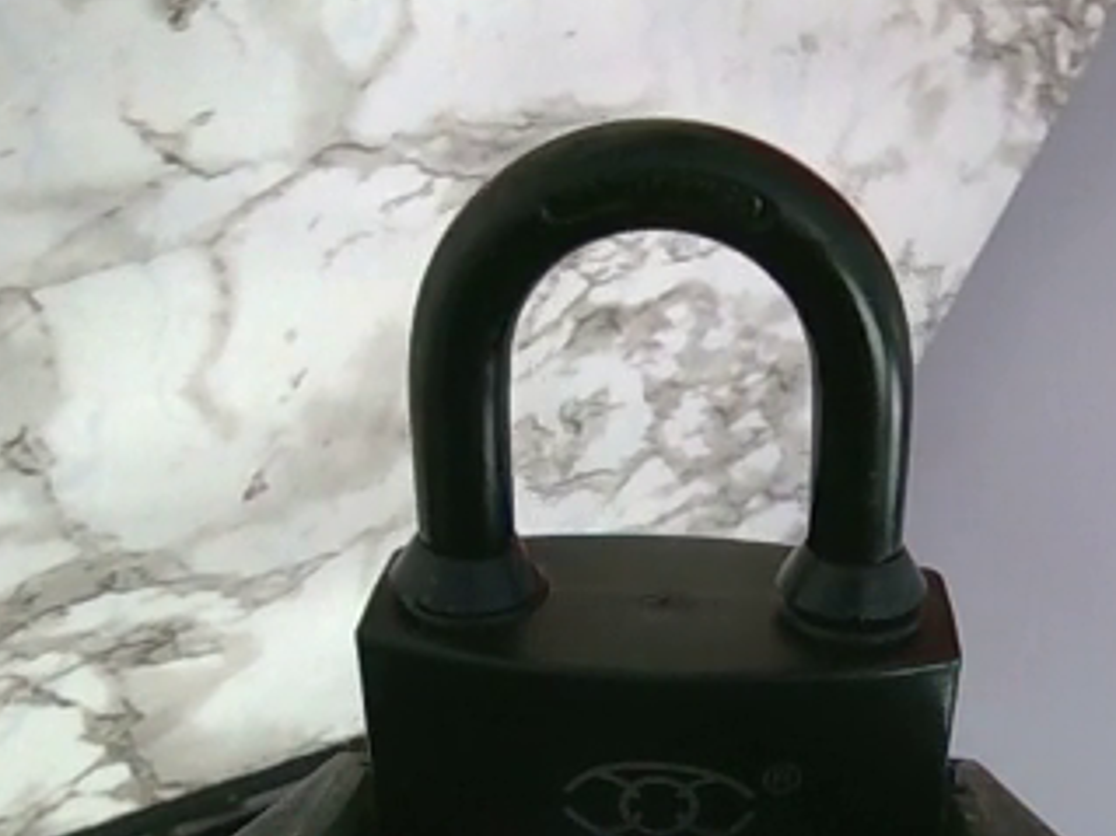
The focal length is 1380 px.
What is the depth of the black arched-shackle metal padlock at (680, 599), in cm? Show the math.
Actual size: about 5.0 cm
Edge pixels: (372, 599), (946, 599)
Apparent size = 946 - 372 = 574 px
Distance from the camera = focal length * actual size / apparent size = 1380 * 5.0 / 574 = 12.0 cm
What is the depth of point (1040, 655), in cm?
73.2
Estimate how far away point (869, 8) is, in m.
0.446
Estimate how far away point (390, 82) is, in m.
0.300
